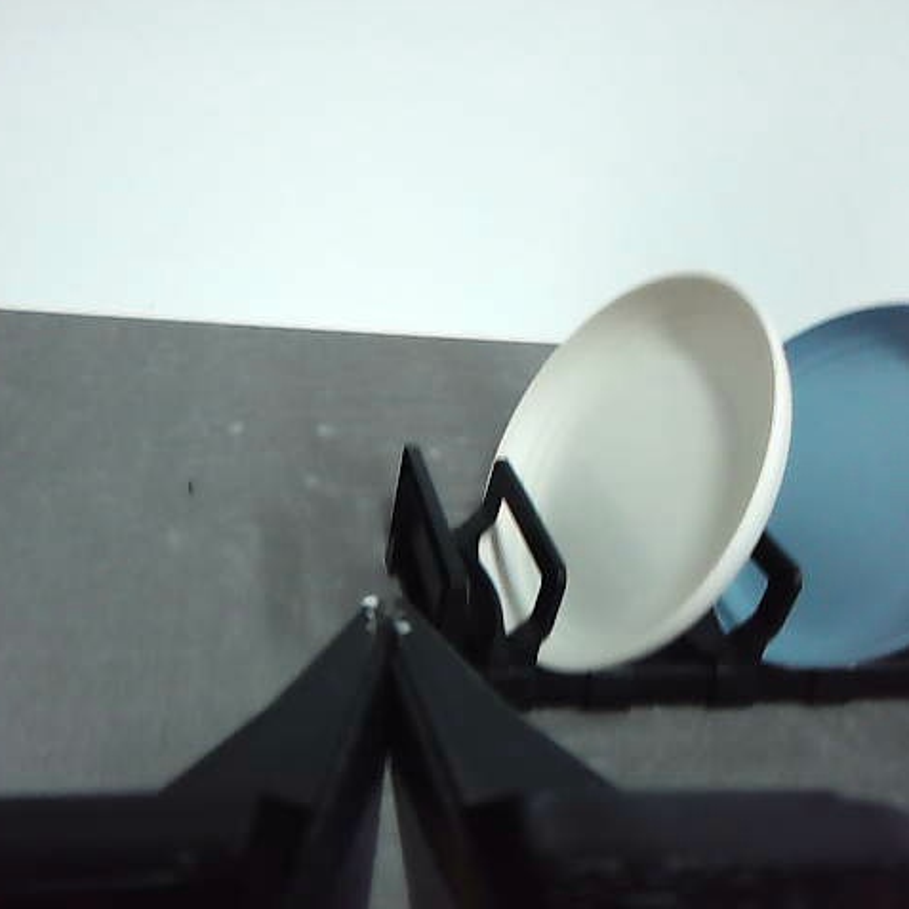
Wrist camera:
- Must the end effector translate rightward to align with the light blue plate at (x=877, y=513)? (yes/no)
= Yes
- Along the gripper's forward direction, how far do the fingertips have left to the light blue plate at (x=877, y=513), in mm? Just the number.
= 289
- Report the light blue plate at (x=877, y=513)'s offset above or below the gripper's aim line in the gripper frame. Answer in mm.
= down: 112
